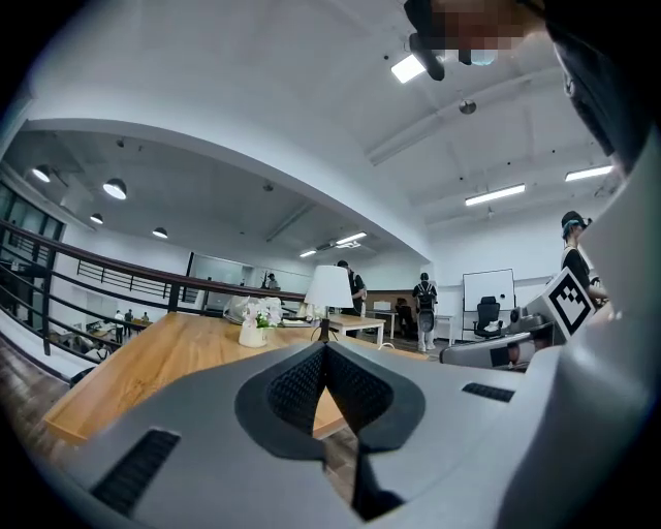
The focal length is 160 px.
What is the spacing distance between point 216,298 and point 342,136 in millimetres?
5739

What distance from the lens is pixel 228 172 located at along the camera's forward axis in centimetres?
255.3

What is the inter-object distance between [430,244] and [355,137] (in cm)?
330.1

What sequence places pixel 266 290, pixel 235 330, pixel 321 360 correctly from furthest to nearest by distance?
pixel 266 290
pixel 235 330
pixel 321 360

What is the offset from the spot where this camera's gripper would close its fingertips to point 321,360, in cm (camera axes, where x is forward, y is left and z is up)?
(-1.2, 1.2, -1.3)

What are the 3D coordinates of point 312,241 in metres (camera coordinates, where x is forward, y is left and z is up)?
(5.930, 0.595, 0.910)

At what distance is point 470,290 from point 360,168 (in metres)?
3.656

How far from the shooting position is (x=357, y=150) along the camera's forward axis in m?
2.306

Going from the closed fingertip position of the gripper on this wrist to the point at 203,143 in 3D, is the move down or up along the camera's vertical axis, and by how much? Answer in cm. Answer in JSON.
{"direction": "up", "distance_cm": 112.7}

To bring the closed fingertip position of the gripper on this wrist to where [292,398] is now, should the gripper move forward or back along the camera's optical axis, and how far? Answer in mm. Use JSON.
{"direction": "back", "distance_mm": 47}

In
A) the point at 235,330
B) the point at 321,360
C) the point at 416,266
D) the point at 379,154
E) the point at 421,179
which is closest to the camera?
the point at 321,360

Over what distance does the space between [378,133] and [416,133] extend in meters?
0.618

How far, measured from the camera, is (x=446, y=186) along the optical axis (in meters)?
2.754

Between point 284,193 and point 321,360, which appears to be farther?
point 284,193

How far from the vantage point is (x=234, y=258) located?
16.225ft

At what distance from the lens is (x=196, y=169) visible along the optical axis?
2329 mm

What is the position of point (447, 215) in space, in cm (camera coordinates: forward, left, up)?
(346.7, -319.6, 132.2)

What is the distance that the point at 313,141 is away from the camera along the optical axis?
5.713ft

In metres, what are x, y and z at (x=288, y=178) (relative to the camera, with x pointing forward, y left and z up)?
(1.468, 0.405, 0.897)

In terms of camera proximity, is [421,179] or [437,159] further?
[421,179]

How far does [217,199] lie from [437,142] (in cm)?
486.2

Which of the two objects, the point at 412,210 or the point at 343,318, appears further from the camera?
the point at 412,210

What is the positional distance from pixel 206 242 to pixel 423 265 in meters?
6.814

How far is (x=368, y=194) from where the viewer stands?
228.4 centimetres

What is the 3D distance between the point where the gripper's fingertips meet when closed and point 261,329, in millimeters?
546

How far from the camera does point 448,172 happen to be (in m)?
2.382

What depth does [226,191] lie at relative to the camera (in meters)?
3.101
